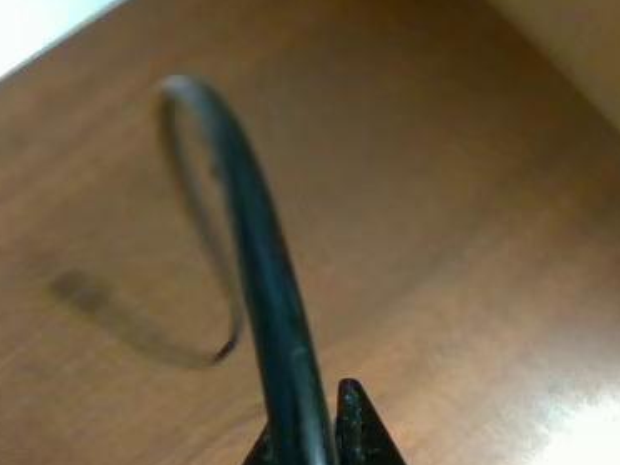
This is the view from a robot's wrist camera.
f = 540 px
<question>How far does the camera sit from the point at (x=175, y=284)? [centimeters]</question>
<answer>About 51.3 centimeters</answer>
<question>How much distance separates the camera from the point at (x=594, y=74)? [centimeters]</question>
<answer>About 52.5 centimeters</answer>
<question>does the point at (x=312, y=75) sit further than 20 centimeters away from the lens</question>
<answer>Yes</answer>
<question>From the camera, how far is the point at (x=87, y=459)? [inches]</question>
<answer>About 18.7 inches</answer>
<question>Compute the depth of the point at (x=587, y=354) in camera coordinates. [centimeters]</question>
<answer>About 49.0 centimeters</answer>
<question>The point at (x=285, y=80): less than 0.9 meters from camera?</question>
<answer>Yes</answer>
